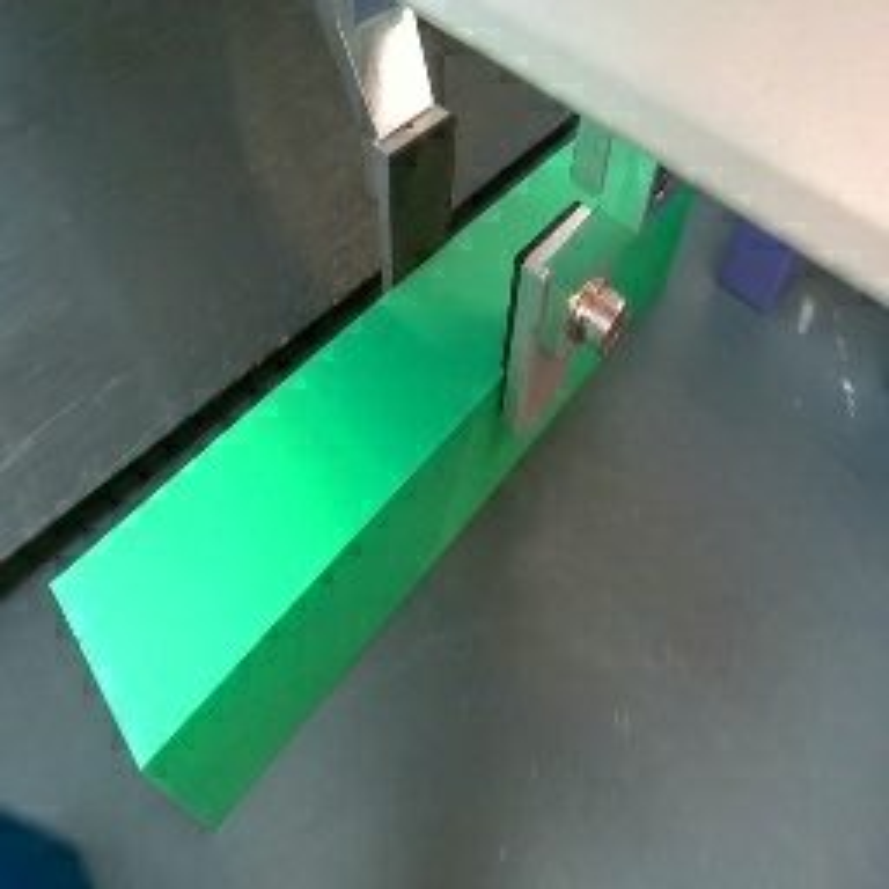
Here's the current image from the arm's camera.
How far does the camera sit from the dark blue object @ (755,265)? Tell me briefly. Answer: The camera sees the dark blue object @ (755,265) at a depth of 0.192 metres.
